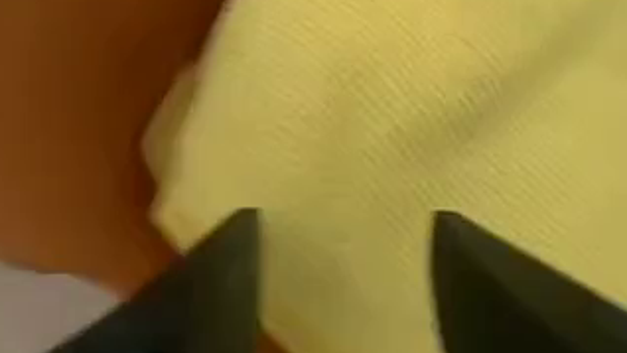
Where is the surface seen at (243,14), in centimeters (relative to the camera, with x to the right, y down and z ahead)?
(-1.5, -3.4, 13.2)

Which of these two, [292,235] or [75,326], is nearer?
[292,235]

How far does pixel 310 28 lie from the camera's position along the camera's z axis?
0.129 m

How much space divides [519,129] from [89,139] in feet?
0.331

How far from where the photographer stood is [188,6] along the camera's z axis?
0.169m

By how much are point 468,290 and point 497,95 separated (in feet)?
0.193

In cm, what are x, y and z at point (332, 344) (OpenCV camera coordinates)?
(0.4, 3.9, 15.4)

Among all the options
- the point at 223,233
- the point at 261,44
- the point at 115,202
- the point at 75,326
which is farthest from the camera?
the point at 75,326

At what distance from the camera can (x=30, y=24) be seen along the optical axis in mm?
125

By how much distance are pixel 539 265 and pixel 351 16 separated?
0.065 metres

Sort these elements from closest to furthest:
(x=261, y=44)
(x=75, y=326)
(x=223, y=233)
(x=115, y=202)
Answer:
(x=223, y=233)
(x=261, y=44)
(x=115, y=202)
(x=75, y=326)

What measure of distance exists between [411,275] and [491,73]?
47mm

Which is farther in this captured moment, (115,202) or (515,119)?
(115,202)

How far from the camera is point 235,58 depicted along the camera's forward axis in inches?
5.26

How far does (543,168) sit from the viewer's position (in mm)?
139

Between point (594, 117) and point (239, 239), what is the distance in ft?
0.291

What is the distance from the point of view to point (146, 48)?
0.543 ft

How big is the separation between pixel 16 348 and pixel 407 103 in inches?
6.63

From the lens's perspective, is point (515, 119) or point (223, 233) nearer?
point (223, 233)

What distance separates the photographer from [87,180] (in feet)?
0.500

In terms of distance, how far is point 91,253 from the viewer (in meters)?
0.143

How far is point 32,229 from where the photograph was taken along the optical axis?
0.128 m

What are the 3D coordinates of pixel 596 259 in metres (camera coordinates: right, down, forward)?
(0.062, 0.018, 0.144)
